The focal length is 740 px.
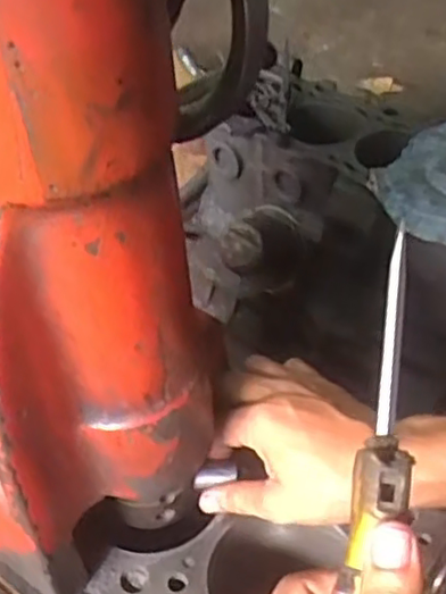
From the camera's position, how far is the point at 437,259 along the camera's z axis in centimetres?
74.7

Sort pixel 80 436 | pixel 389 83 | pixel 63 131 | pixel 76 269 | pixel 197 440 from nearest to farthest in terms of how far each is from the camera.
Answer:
pixel 63 131, pixel 76 269, pixel 80 436, pixel 197 440, pixel 389 83

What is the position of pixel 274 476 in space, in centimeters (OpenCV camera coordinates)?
(3.0, 10.6, 42.3)

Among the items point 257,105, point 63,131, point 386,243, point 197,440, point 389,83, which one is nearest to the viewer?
point 63,131

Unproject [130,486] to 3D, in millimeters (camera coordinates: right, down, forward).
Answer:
(-51, 106, 399)

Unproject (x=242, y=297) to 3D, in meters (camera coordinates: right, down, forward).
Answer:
(0.026, 0.002, 0.948)

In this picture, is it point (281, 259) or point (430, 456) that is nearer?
point (430, 456)

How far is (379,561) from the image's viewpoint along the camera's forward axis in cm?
23.6

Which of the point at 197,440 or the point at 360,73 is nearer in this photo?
the point at 197,440

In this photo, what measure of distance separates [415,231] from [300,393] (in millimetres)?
345

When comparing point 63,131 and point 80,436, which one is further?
point 80,436

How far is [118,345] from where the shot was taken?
328mm

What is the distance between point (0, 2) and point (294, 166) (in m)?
0.636

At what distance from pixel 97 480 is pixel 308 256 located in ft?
1.696

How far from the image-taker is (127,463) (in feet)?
1.251

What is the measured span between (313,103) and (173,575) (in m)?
0.634

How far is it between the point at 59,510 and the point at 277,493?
12.5 centimetres

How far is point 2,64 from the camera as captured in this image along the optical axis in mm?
232

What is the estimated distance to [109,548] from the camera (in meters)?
0.452

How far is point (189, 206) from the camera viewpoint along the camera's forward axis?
98.7 centimetres

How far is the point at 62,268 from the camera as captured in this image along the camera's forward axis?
29.6 cm

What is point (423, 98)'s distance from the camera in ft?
4.418

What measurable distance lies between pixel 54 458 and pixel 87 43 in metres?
0.207
